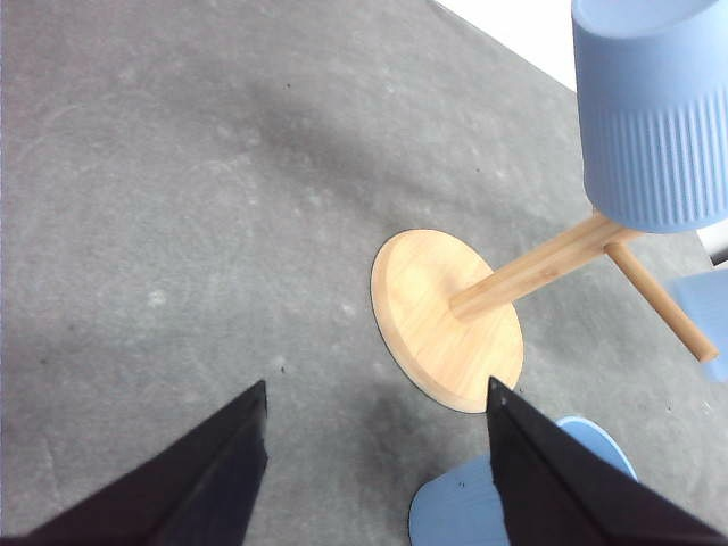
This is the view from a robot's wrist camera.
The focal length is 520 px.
The depth of the spot at (87, 308) is 25.4 cm.
Looking at the spot at (530, 224) and the spot at (679, 38), what sits nearer the lens is the spot at (679, 38).
The distance from the camera to the spot at (600, 472) is 8.6 cm.
Seen from the camera, the spot at (317, 394) lies at a depth of 31.0 cm.
